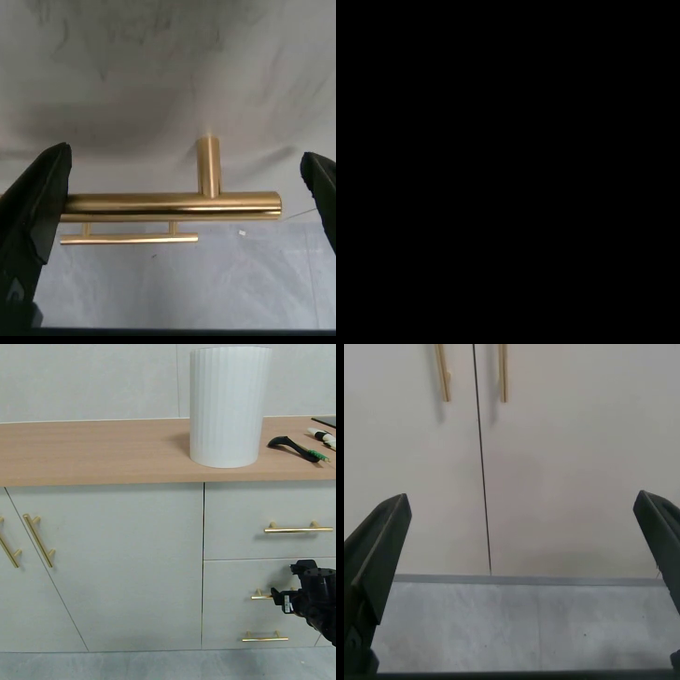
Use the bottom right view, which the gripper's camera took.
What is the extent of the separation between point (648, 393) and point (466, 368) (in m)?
0.265

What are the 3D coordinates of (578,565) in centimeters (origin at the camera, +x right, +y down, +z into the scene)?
(15.5, 12.7, 72.5)

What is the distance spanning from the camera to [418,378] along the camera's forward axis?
1.438ft

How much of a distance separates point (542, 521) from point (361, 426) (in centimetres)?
37.2

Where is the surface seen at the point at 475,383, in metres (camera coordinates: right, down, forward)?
(-0.054, -0.186, 0.442)

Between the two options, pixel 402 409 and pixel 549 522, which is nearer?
pixel 402 409

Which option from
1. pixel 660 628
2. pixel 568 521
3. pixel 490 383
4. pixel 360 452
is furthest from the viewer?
pixel 660 628

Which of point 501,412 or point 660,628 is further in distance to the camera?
point 660,628

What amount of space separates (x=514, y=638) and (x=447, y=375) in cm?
60.9

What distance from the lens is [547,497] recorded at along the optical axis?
0.586 metres

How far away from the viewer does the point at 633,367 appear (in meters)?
0.428

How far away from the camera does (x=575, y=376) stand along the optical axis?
1.435 feet

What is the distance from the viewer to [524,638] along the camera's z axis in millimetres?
753

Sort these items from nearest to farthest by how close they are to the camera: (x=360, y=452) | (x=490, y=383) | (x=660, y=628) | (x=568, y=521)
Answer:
(x=490, y=383) → (x=360, y=452) → (x=568, y=521) → (x=660, y=628)

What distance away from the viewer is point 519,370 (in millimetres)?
431

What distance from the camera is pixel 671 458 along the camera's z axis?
526 millimetres

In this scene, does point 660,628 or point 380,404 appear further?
point 660,628

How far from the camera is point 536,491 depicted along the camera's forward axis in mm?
577

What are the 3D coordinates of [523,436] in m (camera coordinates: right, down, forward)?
(0.018, -0.123, 0.499)

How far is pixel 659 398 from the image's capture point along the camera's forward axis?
45.8cm

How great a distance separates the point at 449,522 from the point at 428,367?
304mm

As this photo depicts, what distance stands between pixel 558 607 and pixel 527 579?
0.361 feet

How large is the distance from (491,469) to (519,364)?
182 mm
